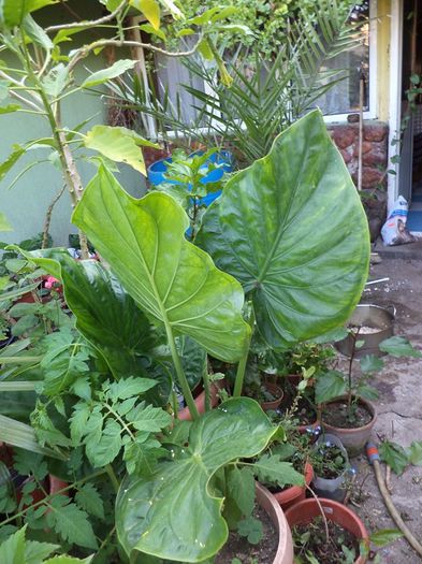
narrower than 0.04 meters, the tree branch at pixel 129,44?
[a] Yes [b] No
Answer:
[a]
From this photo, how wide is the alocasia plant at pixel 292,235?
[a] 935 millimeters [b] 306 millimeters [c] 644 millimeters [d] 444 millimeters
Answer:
[c]
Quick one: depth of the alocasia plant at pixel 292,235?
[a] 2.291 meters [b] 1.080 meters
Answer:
[a]
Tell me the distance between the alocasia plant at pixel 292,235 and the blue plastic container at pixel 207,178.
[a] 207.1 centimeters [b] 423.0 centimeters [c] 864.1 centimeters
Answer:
[a]
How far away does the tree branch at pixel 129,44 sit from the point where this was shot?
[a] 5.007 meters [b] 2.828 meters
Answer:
[b]
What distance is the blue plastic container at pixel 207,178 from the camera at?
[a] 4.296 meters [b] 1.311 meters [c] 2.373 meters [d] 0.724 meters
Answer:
[a]
